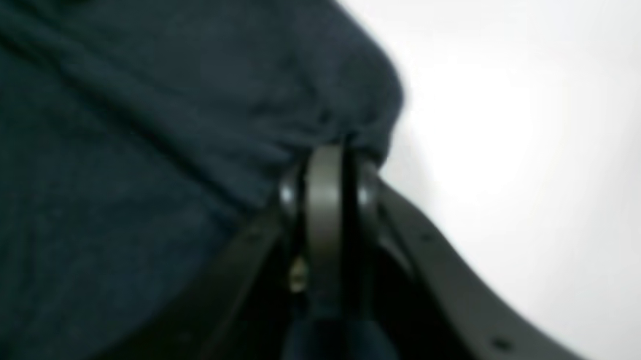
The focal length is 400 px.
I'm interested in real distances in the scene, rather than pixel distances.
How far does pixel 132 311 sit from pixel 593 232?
159 mm

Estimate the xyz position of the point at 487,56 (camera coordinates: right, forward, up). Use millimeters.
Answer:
(60, 143, 44)

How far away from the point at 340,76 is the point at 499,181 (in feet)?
0.22

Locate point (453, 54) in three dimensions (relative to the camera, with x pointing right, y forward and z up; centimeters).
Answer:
(4.7, 14.2, 4.4)

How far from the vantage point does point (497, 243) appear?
13.6cm

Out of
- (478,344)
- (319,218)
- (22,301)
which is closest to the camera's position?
(478,344)

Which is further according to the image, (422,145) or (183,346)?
(422,145)

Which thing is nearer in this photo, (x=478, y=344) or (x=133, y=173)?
(x=478, y=344)

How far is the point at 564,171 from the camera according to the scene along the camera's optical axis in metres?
0.14

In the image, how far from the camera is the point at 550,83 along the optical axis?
0.14 meters

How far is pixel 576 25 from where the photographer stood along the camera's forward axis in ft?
0.48

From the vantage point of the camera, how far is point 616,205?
0.463ft

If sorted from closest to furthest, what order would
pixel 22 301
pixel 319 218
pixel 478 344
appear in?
pixel 478 344, pixel 319 218, pixel 22 301

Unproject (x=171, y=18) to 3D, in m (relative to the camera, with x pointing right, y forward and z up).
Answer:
(-0.048, 0.137, 0.052)

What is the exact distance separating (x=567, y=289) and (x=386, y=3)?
0.394 feet

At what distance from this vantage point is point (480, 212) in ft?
0.45

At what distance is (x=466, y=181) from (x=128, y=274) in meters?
0.11

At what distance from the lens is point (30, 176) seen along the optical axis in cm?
12.8

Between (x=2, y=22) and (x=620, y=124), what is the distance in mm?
210

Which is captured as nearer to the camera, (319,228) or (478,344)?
(478,344)

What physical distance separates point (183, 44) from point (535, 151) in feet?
0.42

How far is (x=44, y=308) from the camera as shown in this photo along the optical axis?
123mm

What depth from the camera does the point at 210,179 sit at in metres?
0.13
